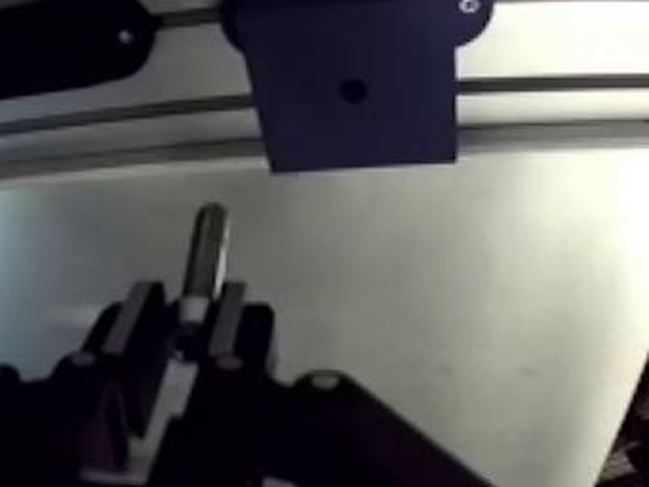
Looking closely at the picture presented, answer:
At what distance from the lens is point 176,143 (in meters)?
0.37

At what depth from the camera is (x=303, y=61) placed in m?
0.25

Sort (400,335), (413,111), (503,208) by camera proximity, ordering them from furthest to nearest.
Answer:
(400,335) > (503,208) > (413,111)

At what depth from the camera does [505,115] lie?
1.140 feet

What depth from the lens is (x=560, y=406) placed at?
521mm

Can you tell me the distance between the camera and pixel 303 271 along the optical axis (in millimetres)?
427

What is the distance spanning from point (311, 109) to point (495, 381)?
30.1 cm

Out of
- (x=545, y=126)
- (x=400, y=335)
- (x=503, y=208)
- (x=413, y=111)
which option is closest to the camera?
(x=413, y=111)

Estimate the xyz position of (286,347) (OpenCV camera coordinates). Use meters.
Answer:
(-0.025, 0.069, 0.484)

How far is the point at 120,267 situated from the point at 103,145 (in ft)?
0.29

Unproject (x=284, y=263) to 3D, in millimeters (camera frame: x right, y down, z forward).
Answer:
(-23, 12, 422)

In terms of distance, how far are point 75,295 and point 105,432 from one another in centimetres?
35.2

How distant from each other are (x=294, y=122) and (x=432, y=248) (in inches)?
6.28

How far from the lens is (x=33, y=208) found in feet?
1.31

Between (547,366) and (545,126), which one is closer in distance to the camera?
(545,126)

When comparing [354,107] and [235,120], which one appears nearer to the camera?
[354,107]

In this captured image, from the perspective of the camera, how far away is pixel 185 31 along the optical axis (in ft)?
1.06

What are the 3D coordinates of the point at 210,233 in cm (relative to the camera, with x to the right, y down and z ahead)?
(-3.1, -0.3, 19.5)

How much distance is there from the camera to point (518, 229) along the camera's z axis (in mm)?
390

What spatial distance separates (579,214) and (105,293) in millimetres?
291

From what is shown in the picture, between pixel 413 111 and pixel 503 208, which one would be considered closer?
pixel 413 111

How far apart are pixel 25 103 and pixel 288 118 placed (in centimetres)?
16.8

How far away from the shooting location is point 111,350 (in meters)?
0.14
